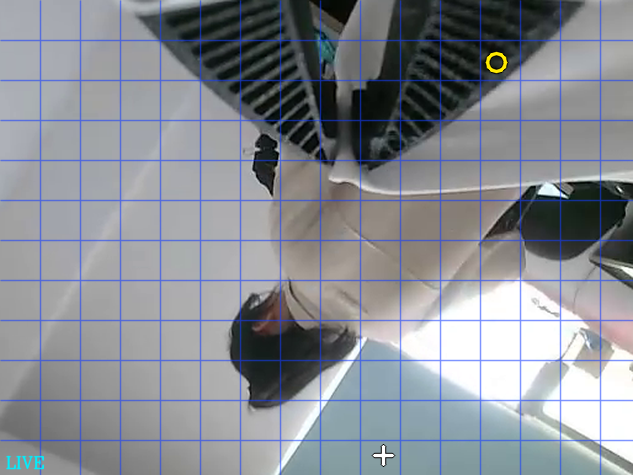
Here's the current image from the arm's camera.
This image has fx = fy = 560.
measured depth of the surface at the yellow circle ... 0.09 meters
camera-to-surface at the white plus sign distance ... 2.07 meters
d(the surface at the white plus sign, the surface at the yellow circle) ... 2.16 meters
